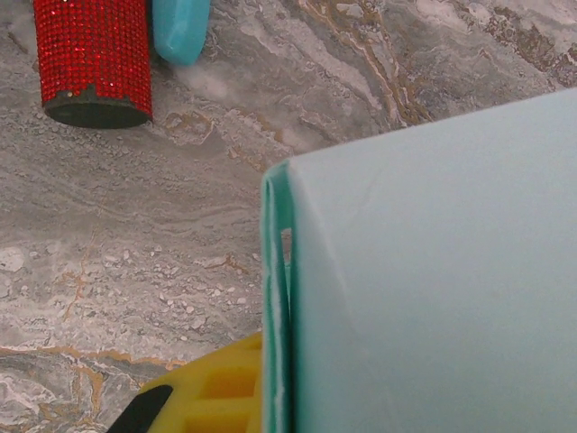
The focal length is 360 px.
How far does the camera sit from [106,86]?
127mm

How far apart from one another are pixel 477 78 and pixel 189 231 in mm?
201

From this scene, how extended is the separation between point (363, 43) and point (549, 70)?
0.145m

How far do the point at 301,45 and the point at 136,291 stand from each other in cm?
15.0

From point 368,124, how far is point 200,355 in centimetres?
14.9

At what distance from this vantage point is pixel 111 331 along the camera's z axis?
15.6 centimetres

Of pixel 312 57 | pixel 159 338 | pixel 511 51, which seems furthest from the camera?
pixel 511 51

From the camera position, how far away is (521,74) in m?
0.236

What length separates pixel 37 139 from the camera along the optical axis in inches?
5.94

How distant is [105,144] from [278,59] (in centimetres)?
9.5

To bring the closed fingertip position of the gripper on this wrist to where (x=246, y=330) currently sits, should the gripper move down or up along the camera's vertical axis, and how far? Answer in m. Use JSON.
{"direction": "down", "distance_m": 0.021}

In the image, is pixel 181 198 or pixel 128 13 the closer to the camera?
pixel 128 13

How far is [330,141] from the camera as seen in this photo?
0.192 m

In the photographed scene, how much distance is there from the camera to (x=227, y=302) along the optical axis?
17.2 cm

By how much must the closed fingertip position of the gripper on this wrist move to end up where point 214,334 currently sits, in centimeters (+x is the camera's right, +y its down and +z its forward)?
(-3.9, 2.1, 7.7)

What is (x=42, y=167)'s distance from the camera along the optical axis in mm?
151

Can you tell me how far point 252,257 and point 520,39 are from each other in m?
0.232

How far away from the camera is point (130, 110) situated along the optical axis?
0.444ft

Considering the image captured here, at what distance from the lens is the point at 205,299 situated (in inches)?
6.65

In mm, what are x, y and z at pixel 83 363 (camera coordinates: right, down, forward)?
(-91, 64, 152)

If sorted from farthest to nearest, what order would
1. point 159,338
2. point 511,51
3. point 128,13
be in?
point 511,51 > point 159,338 > point 128,13

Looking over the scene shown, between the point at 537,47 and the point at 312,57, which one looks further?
the point at 537,47

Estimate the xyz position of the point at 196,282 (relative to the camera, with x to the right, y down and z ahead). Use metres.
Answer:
(-0.046, 0.031, 0.168)

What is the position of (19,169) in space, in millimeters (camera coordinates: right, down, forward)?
(-116, -20, 149)

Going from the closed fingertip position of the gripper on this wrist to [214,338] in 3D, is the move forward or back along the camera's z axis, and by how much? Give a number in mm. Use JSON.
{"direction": "forward", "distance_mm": 76}

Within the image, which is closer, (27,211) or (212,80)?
(27,211)

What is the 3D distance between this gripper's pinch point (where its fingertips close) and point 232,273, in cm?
8.6
